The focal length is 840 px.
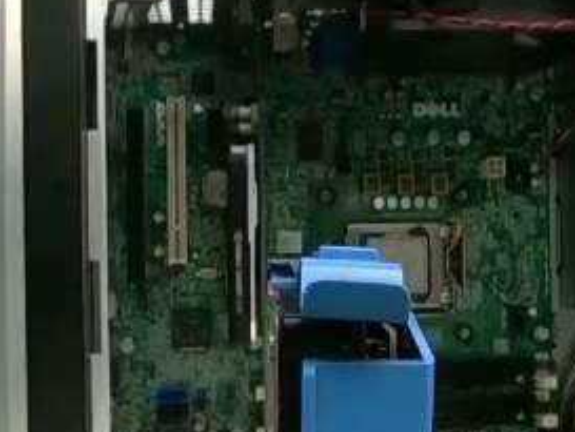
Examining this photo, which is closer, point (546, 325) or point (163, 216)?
point (163, 216)

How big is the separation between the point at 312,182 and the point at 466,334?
0.117 metres

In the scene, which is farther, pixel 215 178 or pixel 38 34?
pixel 215 178

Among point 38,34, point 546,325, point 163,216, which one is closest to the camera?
point 38,34

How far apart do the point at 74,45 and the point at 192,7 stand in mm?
130

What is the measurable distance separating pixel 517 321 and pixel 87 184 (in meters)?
0.267

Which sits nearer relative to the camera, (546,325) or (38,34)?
(38,34)

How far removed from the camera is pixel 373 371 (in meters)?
0.121

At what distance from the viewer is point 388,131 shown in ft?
1.468

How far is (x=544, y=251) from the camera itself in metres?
0.456

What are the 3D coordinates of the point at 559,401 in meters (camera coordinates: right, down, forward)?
(0.148, 0.101, 0.452)

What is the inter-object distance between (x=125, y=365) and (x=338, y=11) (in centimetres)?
20.7

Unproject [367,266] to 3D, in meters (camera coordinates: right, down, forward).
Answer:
(0.013, 0.008, 0.134)

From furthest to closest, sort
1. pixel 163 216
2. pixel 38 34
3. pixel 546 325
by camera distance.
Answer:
1. pixel 546 325
2. pixel 163 216
3. pixel 38 34

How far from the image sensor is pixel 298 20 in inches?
16.66

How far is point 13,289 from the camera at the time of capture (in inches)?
17.38

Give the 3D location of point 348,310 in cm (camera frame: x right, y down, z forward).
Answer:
(0.9, 1.4, 12.7)

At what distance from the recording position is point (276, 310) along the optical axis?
0.445ft

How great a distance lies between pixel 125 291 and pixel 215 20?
0.478ft

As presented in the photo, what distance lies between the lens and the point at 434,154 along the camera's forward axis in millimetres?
450

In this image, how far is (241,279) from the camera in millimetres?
368

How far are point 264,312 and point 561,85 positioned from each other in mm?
214

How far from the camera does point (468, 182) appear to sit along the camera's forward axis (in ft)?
1.481
